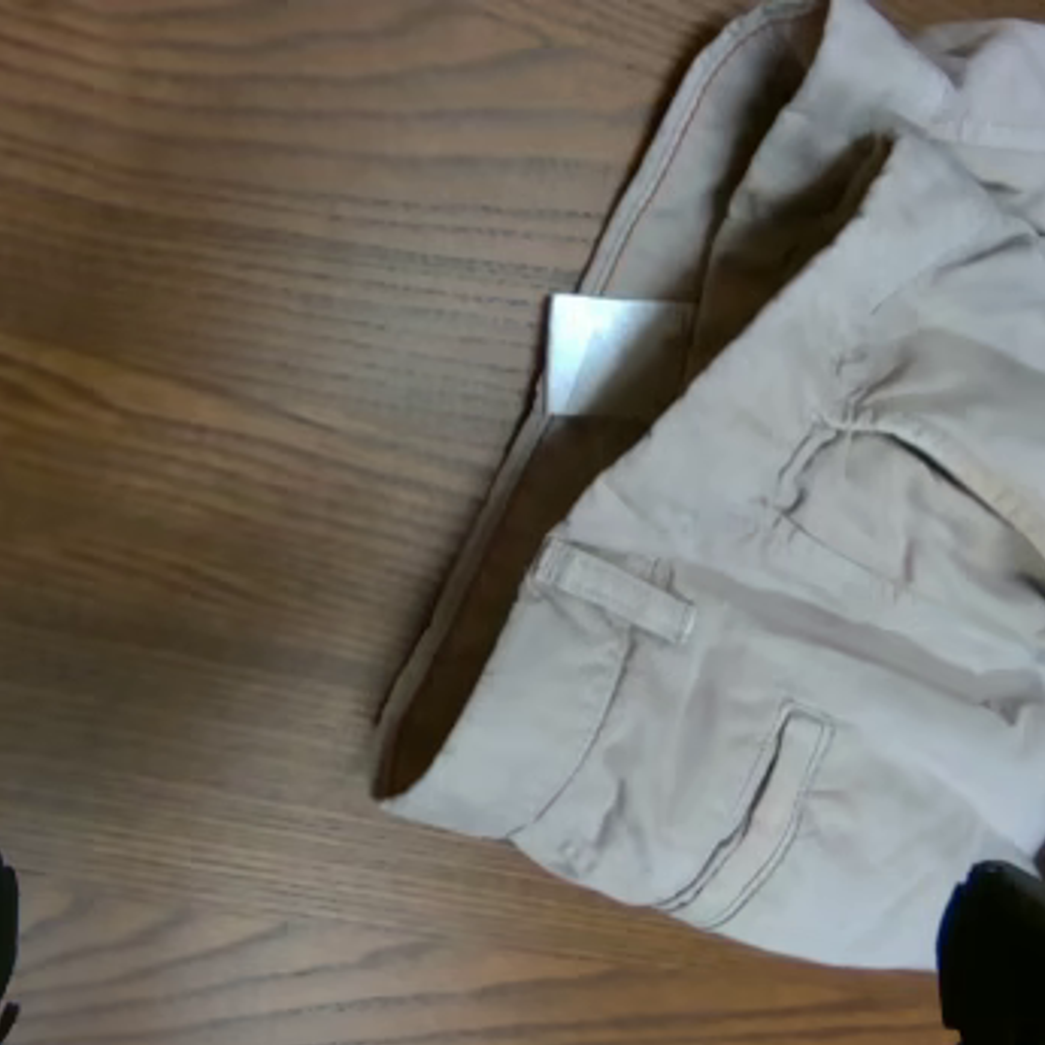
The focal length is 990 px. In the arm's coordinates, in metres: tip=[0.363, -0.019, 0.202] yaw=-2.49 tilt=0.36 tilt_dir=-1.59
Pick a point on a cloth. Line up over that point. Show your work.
Cloth: at (1010, 274)
Where the gripper would land: (321, 536)
Offset right in the image ≈ 0.188 m
Offset up in the image ≈ 0.079 m
Image right, in the arm's axes = (cos(yaw), sin(yaw)) = (cos(-2.49), sin(-2.49)) = (-0.795, -0.606)
Image up, in the arm's axes = (-sin(yaw), cos(yaw)) = (0.606, -0.795)
Move = offset right × image right + offset up × image up = 0.188 × (-0.795, -0.606) + 0.079 × (0.606, -0.795) = (-0.102, -0.177) m
Target = tip + move = (0.363, -0.019) + (-0.102, -0.177) = (0.261, -0.196) m
Length of the move = √((-0.102)² + (-0.177)²) = 0.204 m
Lined up before moving (within 0.02 m)? 0.204 ≥ 0.02, so no
